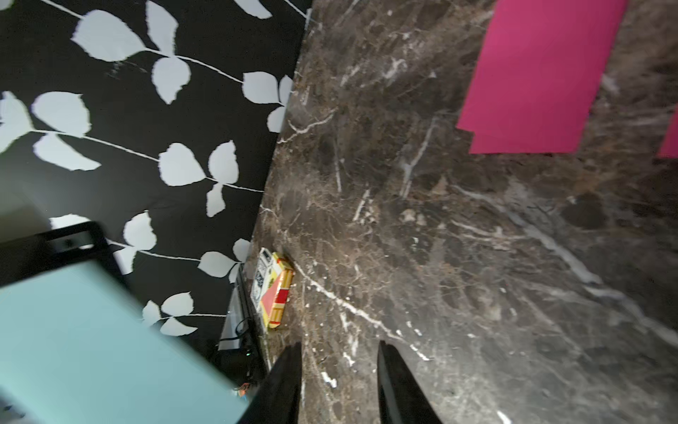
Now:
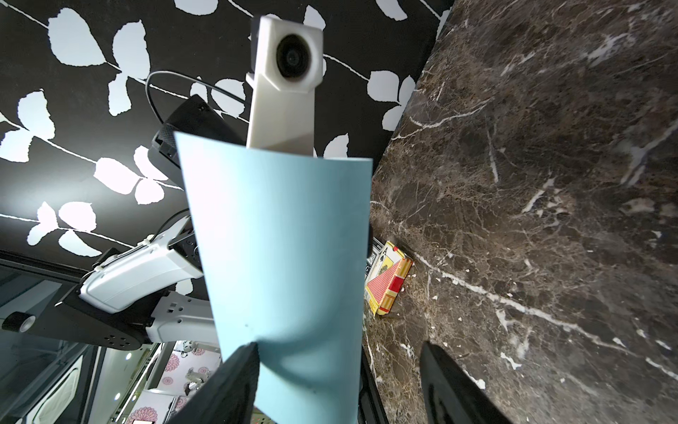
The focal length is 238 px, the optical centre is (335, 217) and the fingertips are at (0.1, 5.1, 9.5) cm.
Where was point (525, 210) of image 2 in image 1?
[355, 219]
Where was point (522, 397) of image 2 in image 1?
[355, 390]
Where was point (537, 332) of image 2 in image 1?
[362, 330]
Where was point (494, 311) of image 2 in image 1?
[340, 315]
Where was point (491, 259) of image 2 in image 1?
[337, 265]
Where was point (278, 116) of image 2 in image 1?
out of view
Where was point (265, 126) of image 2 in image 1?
out of view
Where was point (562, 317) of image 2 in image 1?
[373, 315]
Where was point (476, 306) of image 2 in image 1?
[330, 311]
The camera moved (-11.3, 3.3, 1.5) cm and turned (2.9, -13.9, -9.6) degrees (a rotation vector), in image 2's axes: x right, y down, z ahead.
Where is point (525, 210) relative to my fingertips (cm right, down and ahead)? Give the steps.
In image 1: (355, 219)
Lens distortion: small
With the camera's turn undone = (355, 219) rotated by (-2.9, 13.9, 9.6) degrees = (414, 240)
Shift in x = 414 − 525 = -111 px
Pixels from centre = 414 − 335 = 79 px
Depth = (focal length × move right − pixels from centre × move ahead) ÷ shift = (238 × (-11.3) − 79 × 1.5) ÷ (-111) = (-2689.4 − 118.5) ÷ (-111) = -2807.9 ÷ (-111) = 25.3 cm
Right of the camera = (x − centre x) × depth ÷ focal length = (525 − 335) × 25.3 ÷ 238 = 20.2 cm
Down from the camera = (y − centre y) × depth ÷ focal length = (210 − 217) × 25.3 ÷ 238 = -0.7 cm
Offset = (right, down, depth) − fingertips = (20.2, -0.7, 25.3) − (0.1, 5.1, 9.5) = (20.1, -5.8, 15.8) cm
Between the fingers? no
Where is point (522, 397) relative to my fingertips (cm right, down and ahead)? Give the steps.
In image 1: (355, 390)
Lens distortion: small
With the camera's turn undone = (355, 390) rotated by (-2.9, 13.9, 9.6) degrees = (384, 422)
Shift in x = 384 − 522 = -138 px
Pixels from centre = 384 − 335 = 49 px
Depth = (focal length × move right − pixels from centre × move ahead) ÷ shift = (238 × (-11.3) − 49 × 1.5) ÷ (-138) = (-2689.4 − 73.5) ÷ (-138) = -2762.9 ÷ (-138) = 20.0 cm
Right of the camera ≈ 15.8 cm
Down from the camera ≈ 14.1 cm
Offset = (right, down, depth) − fingertips = (15.8, 14.1, 20.0) − (0.1, 5.1, 9.5) = (15.7, 9.0, 10.5) cm
Between the fingers? no
